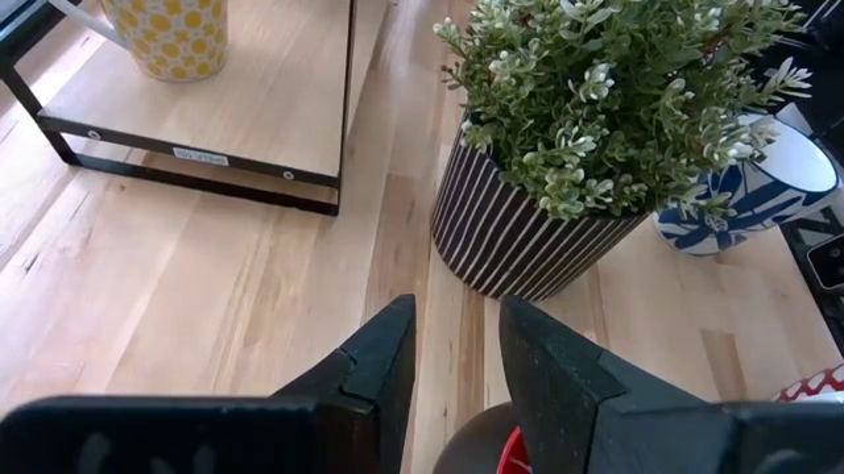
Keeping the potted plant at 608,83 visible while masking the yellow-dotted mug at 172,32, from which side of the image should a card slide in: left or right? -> left
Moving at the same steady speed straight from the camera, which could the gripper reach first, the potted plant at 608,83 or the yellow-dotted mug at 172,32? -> the potted plant
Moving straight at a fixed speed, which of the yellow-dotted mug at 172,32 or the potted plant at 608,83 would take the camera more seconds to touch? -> the yellow-dotted mug
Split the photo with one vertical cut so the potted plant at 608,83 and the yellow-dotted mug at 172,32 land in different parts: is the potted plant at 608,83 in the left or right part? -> right
